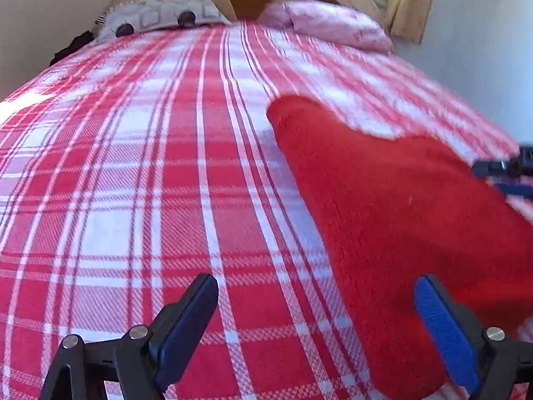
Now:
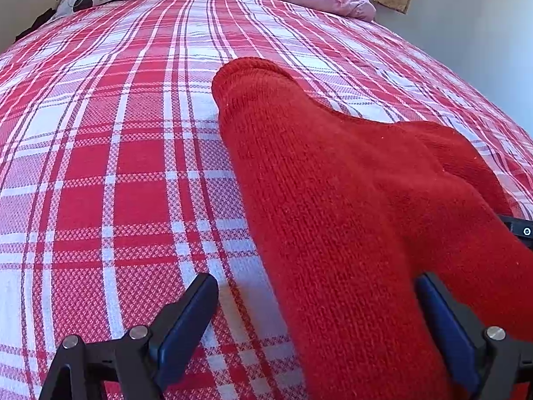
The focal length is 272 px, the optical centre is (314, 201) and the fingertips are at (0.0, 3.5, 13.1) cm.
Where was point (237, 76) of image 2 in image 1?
[283, 106]
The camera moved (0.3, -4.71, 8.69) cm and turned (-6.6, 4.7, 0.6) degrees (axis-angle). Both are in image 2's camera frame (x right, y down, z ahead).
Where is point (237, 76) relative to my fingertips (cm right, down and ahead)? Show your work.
Match in image 1: (283, 106)
Lens distortion: too large to triangulate
Estimated depth: about 16.4 cm
Right of the camera: about -5.2 cm
Down from the camera: about -8.4 cm
From the fingertips = (right, down, depth) - fingertips = (-5.2, -8.4, 16.4) - (0.0, 3.5, 13.1) = (-5.2, -11.9, 3.3) cm
Between the fingers? no
